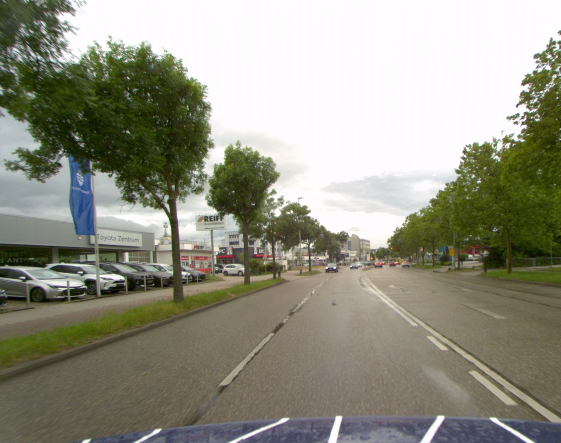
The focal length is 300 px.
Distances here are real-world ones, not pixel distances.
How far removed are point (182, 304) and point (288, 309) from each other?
141 inches

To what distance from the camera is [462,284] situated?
17226 millimetres

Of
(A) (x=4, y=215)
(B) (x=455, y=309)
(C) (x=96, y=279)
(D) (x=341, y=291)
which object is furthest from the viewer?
(A) (x=4, y=215)

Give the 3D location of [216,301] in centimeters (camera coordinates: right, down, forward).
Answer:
(-249, 327, 1270)

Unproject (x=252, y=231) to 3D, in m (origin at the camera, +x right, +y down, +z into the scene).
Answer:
(-1.93, 0.81, 24.20)

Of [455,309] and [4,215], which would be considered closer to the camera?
[455,309]

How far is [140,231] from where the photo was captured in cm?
2718

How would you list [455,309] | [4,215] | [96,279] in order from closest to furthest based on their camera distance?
[455,309]
[96,279]
[4,215]

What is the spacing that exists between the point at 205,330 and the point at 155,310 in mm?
2246

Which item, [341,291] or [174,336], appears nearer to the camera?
[174,336]

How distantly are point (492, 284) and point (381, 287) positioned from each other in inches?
285

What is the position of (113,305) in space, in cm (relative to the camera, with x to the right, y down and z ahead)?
(-684, 364, 1401)

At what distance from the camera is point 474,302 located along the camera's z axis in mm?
10093

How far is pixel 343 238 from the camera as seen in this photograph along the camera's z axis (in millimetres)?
71094

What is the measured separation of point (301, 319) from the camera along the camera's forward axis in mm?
8763

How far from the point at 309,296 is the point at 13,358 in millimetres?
10720

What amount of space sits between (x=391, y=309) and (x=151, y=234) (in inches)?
933

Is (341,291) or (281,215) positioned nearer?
(341,291)

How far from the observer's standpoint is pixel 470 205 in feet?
69.7

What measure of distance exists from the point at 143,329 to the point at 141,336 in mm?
489

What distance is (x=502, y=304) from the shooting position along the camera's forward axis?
9263 millimetres

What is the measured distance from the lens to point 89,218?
1648 cm

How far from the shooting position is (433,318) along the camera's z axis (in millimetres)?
7527
